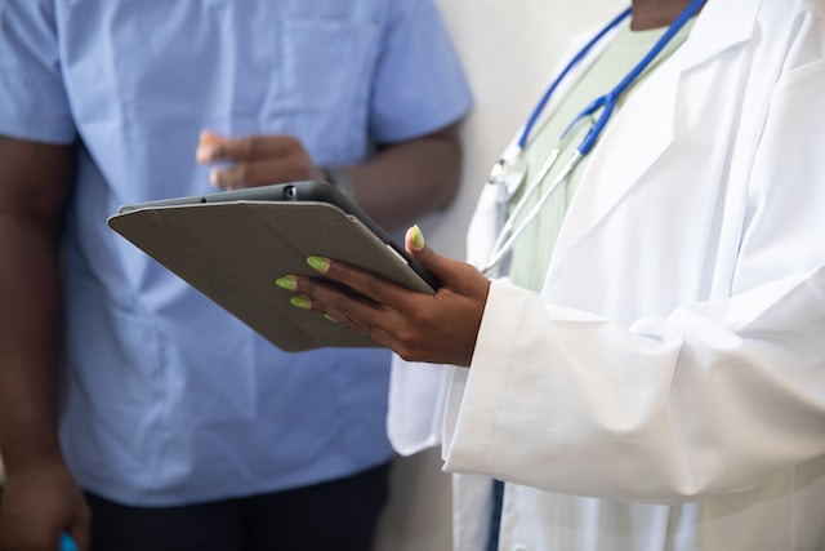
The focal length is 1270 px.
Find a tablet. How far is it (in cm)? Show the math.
Location: (267, 252)
Edge pixels: (107, 221), (437, 283)
Size in pixels = √((437 − 107)² + (283 − 221)²) = 336 px
Physical size ≈ 24.0 cm
Distance from the camera = focal length × physical size ÷ size in pixels = 1270 × 24.0 ÷ 336 = 90.7 cm
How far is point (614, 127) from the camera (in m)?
1.053
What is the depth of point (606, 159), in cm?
104.9
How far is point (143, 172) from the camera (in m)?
1.262
